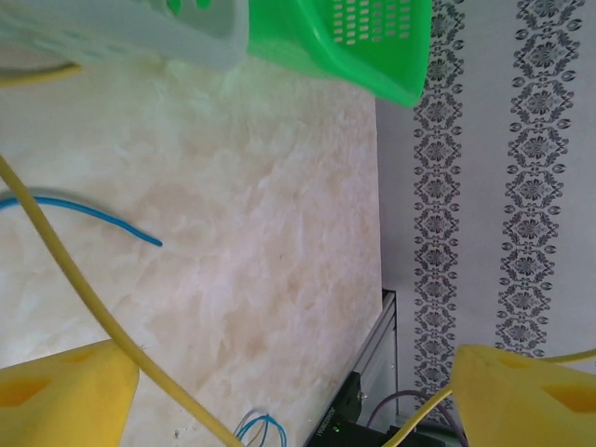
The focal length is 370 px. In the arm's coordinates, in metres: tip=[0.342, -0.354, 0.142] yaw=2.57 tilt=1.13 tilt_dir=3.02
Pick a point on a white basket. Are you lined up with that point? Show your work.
White basket: at (196, 32)
Going straight down, the gripper lands at: (36, 301)
Gap right in the picture ≈ 0.004 m
Gap up in the picture ≈ 0.092 m
Picture right, in the arm's axes = (cos(yaw), sin(yaw)) = (cos(2.57), sin(2.57)) = (-0.841, 0.541)
Picture up, in the arm's axes = (-sin(yaw), cos(yaw)) = (-0.541, -0.841)
Move = gap right × picture right + gap up × picture up = 0.004 × (-0.841, 0.541) + 0.092 × (-0.541, -0.841) = (-0.053, -0.075) m
Goal = tip + move = (0.342, -0.354) + (-0.053, -0.075) = (0.289, -0.429) m
Distance to move = √((-0.053)² + (-0.075)²) = 0.092 m
Lined up (within 0.02 m)? 0.092 ≥ 0.02, so no
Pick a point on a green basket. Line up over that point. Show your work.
Green basket: at (371, 44)
Going straight down, the gripper lands at: (36, 301)
Gap right in the picture ≈ 0.256 m
Gap up in the picture ≈ 0.191 m
Picture right, in the arm's axes = (cos(yaw), sin(yaw)) = (cos(2.57), sin(2.57)) = (-0.841, 0.541)
Picture up, in the arm's axes = (-sin(yaw), cos(yaw)) = (-0.541, -0.841)
Move = gap right × picture right + gap up × picture up = 0.256 × (-0.841, 0.541) + 0.191 × (-0.541, -0.841) = (-0.319, -0.022) m
Goal = tip + move = (0.342, -0.354) + (-0.319, -0.022) = (0.023, -0.376) m
Distance to move = √((-0.319)² + (-0.022)²) = 0.320 m
Lined up to begin with (within 0.02 m)? 0.320 ≥ 0.02, so no
